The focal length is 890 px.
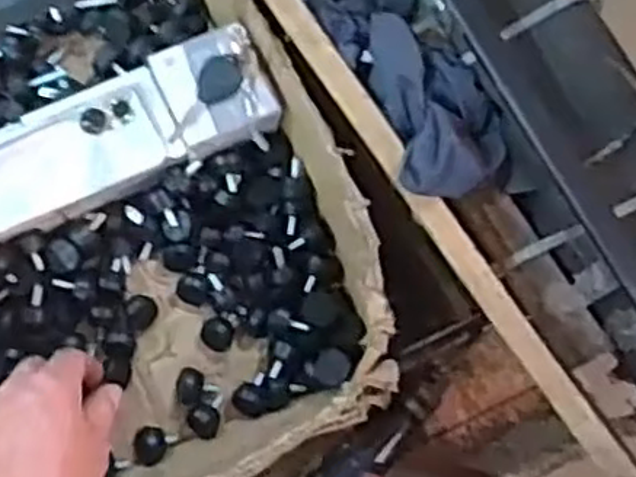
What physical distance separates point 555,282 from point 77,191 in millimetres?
365

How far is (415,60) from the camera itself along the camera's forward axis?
628mm

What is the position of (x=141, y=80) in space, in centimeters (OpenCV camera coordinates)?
(-14.6, -13.0, 71.6)

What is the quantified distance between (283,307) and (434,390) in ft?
0.495

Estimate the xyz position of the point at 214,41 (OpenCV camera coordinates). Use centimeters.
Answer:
(-8.2, -15.6, 68.8)

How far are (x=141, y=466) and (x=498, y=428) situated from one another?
1.038 feet

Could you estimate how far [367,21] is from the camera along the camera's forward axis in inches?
25.29

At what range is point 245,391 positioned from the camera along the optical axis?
727mm

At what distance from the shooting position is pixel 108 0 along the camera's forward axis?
0.763 metres

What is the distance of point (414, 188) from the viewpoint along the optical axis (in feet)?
1.993

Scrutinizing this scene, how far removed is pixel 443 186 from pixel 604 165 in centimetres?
11.3

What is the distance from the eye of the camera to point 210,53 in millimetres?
688

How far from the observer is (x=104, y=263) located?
74.4cm

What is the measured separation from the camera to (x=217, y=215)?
29.72 inches

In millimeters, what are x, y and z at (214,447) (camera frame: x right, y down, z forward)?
(-84, 163, 721)

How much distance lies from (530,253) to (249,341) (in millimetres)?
240

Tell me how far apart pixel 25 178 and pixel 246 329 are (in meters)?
0.218

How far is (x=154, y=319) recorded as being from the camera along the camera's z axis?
74.6 centimetres
